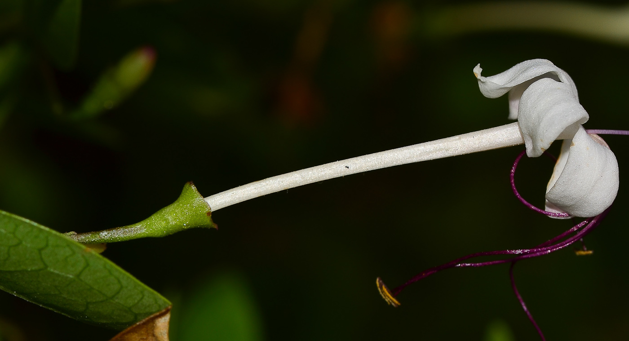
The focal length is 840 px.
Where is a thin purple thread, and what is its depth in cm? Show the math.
Position in the image: (522, 253)
Edge pixels: (392, 290), (609, 210)
Size in pixels = sqrt((609 - 392)**2 + (290 - 210)**2) = 231 px
Real size ~ 2.0 cm
Depth = focal length * real size / size in pixels = 840 * 2.0 / 231 = 7.3 cm
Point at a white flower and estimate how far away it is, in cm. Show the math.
Position in the image: (553, 123)
Edge pixels: (515, 65), (603, 210)
Size in pixels = sqrt((603 - 515)**2 + (210 - 65)**2) = 170 px
Real size ~ 1.3 cm
Depth = focal length * real size / size in pixels = 840 * 1.3 / 170 = 6.4 cm
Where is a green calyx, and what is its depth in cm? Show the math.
Position in the image: (160, 220)
Edge pixels: (74, 239), (209, 206)
Size in pixels = sqrt((209 - 74)**2 + (239 - 206)**2) = 139 px
Real size ~ 1.0 cm
Depth = focal length * real size / size in pixels = 840 * 1.0 / 139 = 6.0 cm
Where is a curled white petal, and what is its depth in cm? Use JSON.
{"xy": [520, 80], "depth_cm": 6.4}
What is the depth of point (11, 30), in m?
0.083
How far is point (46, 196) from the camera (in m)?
0.105
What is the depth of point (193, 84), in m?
0.105
